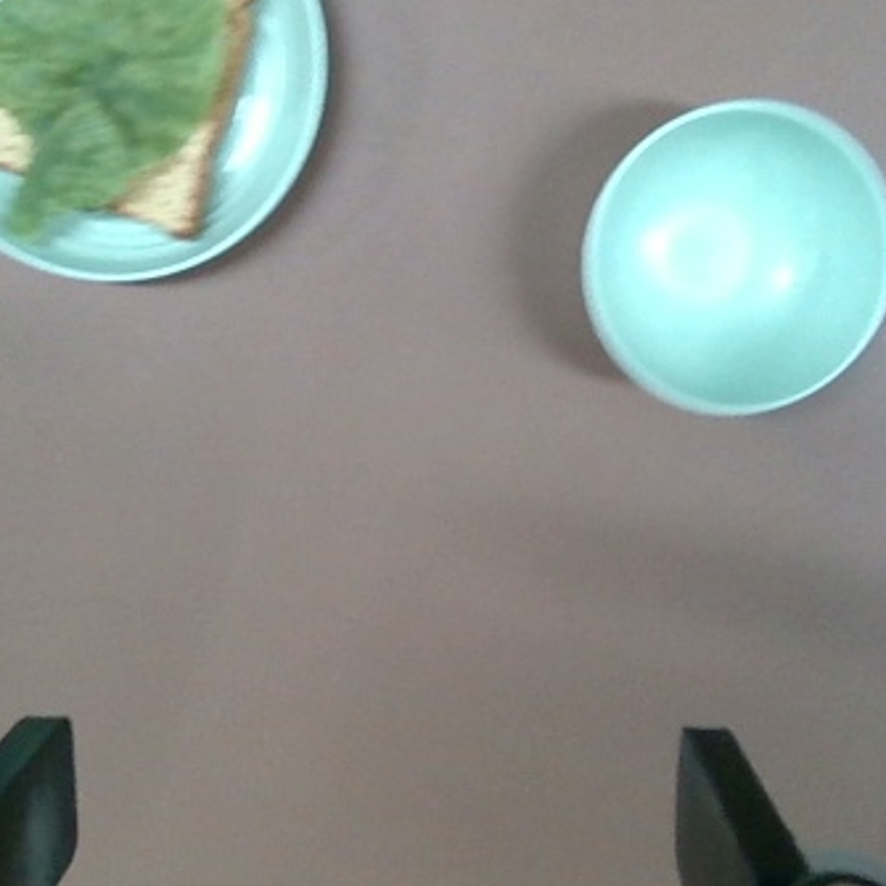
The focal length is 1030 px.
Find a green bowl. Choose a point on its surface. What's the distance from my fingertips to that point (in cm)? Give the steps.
Where the fingertips would meet: pixel (377, 782), depth: about 16.4 cm
Green bowl: pixel (741, 236), depth: about 48.6 cm
Ahead = object depth - fingertip depth = 48.6 - 16.4 = 32.2 cm
Right of the fingertips: about 15.2 cm
Down from the fingertips: about -13.7 cm
Total distance = sqrt(ahead^2 + right^2 + down^2) = sqrt(32.2^2 + 15.2^2 + (-13.7)^2) = 38.2 cm
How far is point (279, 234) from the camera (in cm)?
49.7
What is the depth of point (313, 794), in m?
0.55
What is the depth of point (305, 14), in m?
0.46
